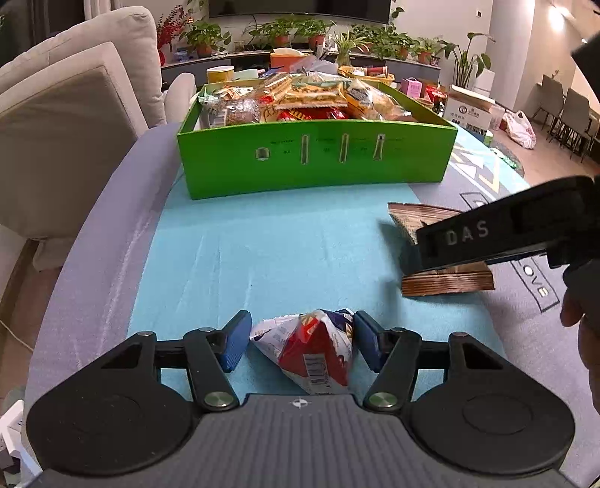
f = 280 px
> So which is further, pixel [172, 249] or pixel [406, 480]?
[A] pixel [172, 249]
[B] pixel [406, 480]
[A] pixel [172, 249]
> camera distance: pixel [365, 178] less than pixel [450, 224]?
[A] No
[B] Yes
[A] No
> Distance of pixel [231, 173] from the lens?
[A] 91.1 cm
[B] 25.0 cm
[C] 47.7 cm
[B] 25.0 cm
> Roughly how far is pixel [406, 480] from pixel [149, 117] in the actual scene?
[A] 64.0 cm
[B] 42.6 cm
[A] 64.0 cm
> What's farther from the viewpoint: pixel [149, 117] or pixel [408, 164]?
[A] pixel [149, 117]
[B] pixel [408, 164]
[A] pixel [149, 117]
